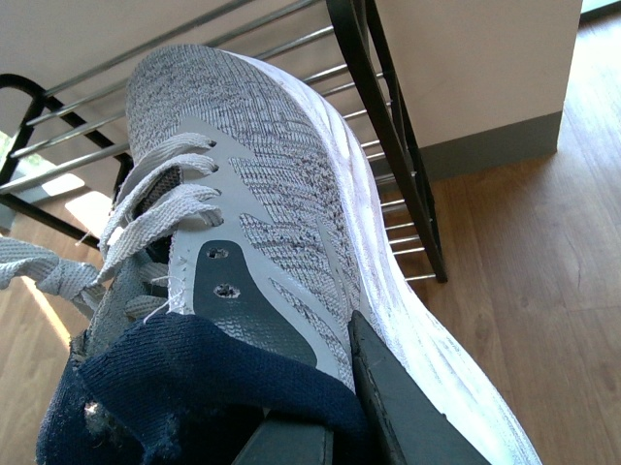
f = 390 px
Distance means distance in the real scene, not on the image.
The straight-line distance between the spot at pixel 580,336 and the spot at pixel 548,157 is 14.0 in.
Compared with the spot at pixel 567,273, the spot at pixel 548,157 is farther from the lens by 4.2 in.
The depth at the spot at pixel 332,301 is 3.5 in.
